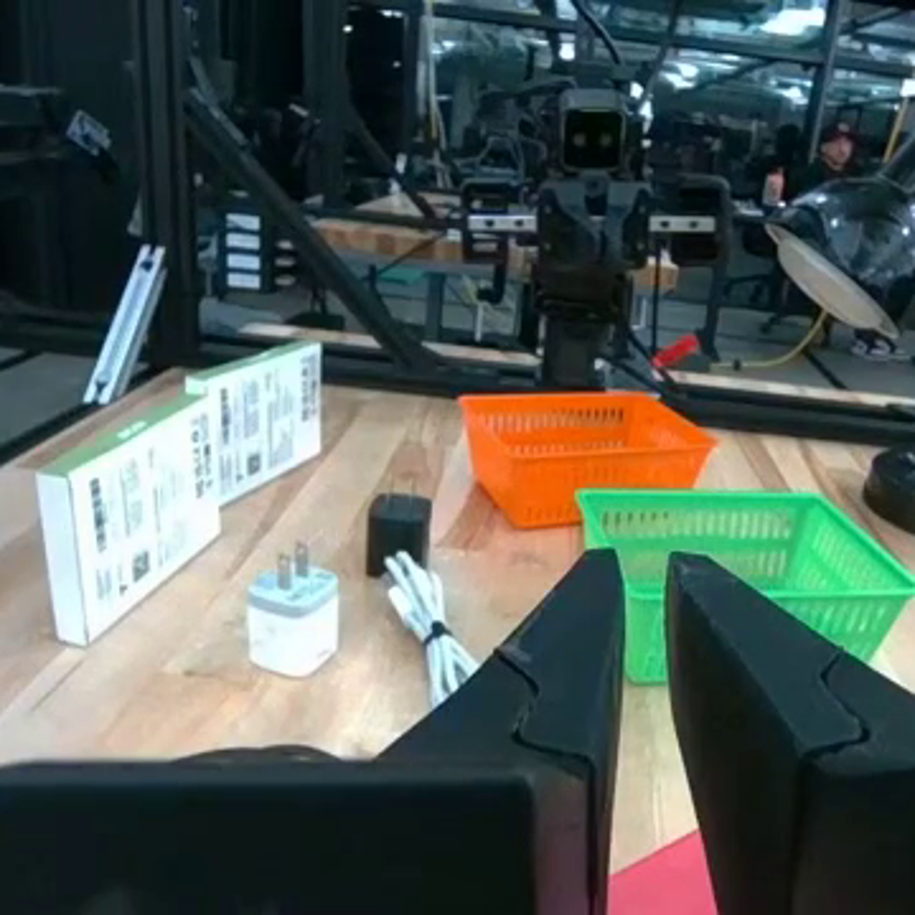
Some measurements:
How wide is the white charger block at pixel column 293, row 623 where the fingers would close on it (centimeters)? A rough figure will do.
4 centimeters.

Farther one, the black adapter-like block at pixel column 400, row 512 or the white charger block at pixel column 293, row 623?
The black adapter-like block.

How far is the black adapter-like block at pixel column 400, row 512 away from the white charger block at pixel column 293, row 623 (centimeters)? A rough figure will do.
11 centimeters.

